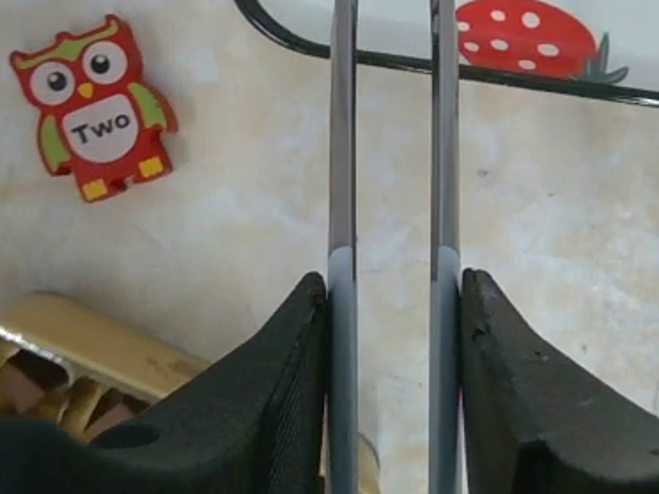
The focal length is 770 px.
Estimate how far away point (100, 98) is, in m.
0.316
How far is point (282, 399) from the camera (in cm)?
8.6
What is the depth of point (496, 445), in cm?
9.7
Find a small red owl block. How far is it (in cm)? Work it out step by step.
Position in the image: (105, 115)
Endpoints: (37, 134), (152, 88)
Size in pixels = √((152 - 37)² + (134 - 88)²) = 124 px
Real size ≈ 5.1 cm
Distance = focal length · real size / size in pixels = 770 · 5.1 / 124 = 31.7 cm
